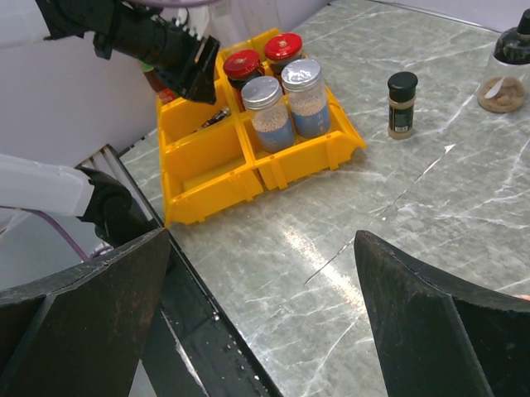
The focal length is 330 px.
Question: How far does the hand need to go straight ahead to be even with the small spice bottle at (403, 82)? Roughly is fine. Use a full sentence.
Answer: Only counting the approach direction, the small spice bottle at (403, 82) is forward of the fingertip plane by 13 inches.

